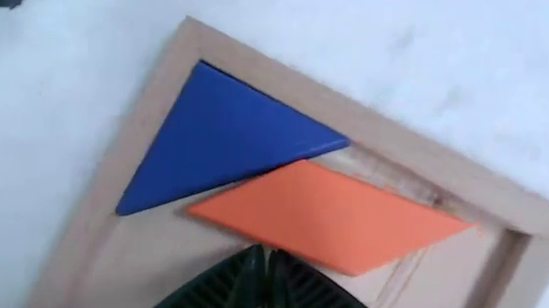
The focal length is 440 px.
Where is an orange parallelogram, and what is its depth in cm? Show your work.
Position in the image: (306, 210)
Endpoints: (313, 260), (345, 176)
Apparent size = √((345 - 313)² + (260 - 176)²) = 90 px
True size ≈ 2.5 cm
Distance = focal length · true size / apparent size = 440 · 2.5 / 90 = 12.2 cm
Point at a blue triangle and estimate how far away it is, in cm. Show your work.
Position in the image: (226, 134)
Endpoints: (197, 64), (233, 180)
Apparent size = √((233 - 197)² + (180 - 64)²) = 121 px
True size ≈ 3.4 cm
Distance = focal length · true size / apparent size = 440 · 3.4 / 121 = 12.4 cm
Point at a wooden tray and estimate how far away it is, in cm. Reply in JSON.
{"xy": [460, 299], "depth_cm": 12.2}
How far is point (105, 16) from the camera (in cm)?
13.1
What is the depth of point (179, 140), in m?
0.120
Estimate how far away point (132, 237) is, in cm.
12.5
